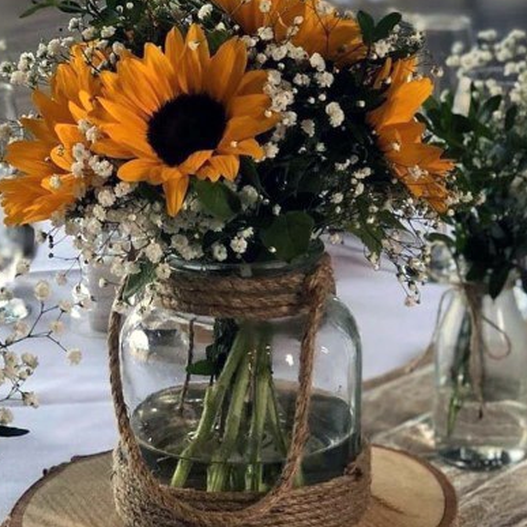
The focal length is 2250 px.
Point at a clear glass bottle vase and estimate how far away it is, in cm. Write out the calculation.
Location: (240, 390)
Edges: (123, 376), (360, 403)
Size in pixels = sqrt((360 - 123)**2 + (403 - 376)**2) = 239 px
True size ~ 14.6 cm
Distance from the camera = focal length * true size / size in pixels = 2250 * 14.6 / 239 = 137.4 cm
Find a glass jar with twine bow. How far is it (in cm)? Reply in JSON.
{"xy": [240, 411], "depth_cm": 136.6}
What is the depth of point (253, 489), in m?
1.369
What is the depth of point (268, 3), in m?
1.262
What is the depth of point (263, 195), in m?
1.283
